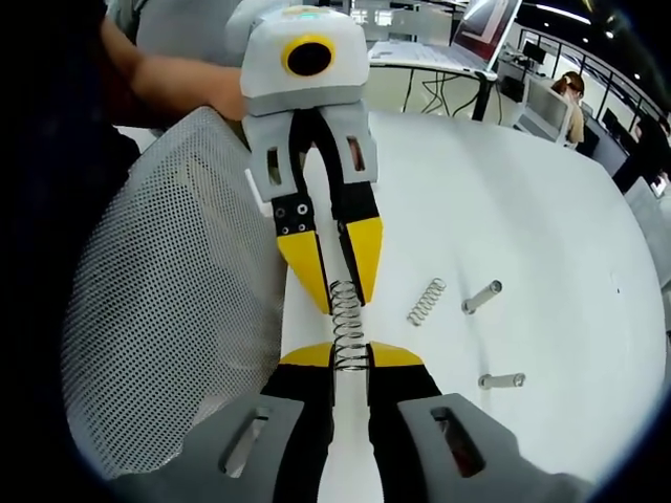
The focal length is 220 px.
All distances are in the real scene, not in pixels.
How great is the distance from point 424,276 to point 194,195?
0.761ft

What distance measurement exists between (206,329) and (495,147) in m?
0.564

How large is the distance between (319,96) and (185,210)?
0.436ft

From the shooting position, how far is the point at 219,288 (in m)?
0.173

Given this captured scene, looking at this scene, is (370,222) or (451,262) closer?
(370,222)

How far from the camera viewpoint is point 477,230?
0.815ft

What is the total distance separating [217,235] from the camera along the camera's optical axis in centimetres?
17.6

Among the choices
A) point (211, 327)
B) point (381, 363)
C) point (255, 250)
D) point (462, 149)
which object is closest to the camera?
point (381, 363)

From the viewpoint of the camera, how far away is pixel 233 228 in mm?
196

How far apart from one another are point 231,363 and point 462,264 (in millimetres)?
259

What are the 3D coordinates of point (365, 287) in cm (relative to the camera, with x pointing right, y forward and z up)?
(1.2, 12.3, -2.2)

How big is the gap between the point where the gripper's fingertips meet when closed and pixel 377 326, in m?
0.077

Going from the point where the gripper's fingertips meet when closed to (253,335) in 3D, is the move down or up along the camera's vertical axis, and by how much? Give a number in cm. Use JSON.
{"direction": "down", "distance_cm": 2.5}

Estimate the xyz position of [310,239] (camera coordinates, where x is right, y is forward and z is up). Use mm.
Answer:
(-19, 126, 5)

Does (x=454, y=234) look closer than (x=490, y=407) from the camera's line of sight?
No

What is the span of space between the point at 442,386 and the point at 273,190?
0.209 m

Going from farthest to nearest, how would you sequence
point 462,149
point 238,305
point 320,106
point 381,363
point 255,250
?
point 462,149 > point 255,250 > point 238,305 > point 320,106 > point 381,363

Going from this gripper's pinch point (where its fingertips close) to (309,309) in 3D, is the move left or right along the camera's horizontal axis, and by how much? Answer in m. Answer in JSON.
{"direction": "left", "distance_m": 0.037}

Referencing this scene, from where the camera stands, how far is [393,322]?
19.7cm

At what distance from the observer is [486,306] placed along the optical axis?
0.196m

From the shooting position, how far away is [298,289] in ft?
0.723

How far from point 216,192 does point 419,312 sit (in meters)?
0.224

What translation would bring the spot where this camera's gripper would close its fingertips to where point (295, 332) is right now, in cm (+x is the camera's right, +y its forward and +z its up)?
(-5.0, 7.1, -1.9)

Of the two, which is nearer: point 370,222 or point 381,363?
point 381,363

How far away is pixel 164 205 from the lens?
126 millimetres

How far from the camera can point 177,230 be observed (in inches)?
5.43

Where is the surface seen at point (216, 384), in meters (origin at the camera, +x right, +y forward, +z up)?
(-0.111, 0.142, -0.118)
